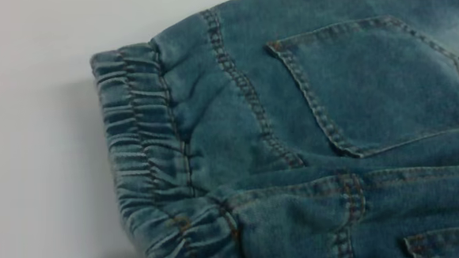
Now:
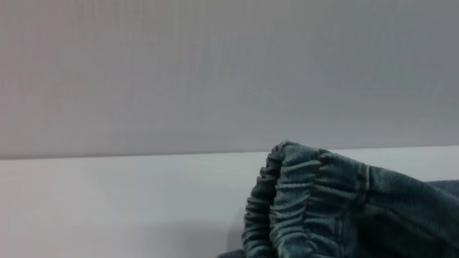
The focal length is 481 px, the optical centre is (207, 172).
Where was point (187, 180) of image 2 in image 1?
out of view
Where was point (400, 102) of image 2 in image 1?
out of view
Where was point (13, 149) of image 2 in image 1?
out of view
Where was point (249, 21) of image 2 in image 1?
out of view
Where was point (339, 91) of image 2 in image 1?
out of view
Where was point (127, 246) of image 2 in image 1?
[42, 47]
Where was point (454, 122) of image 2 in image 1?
out of view
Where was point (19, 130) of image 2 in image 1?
out of view
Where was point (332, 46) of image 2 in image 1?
out of view
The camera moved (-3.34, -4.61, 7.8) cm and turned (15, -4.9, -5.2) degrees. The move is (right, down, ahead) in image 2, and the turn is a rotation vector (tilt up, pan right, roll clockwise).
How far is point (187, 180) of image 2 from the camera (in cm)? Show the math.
Match in image 1: out of view, so can't triangulate
Depth by eye ≈ 31.8 cm
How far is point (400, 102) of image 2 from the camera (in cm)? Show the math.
Match in image 1: out of view, so can't triangulate
Depth by eye ≈ 33.0 cm
